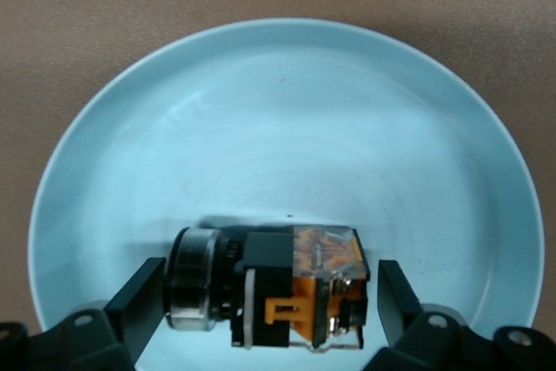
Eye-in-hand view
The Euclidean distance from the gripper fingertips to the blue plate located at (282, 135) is 6.8 cm.
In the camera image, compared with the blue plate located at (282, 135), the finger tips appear lower.
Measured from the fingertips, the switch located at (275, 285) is 4.6 cm away.
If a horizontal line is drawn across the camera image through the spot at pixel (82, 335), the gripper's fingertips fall above it.
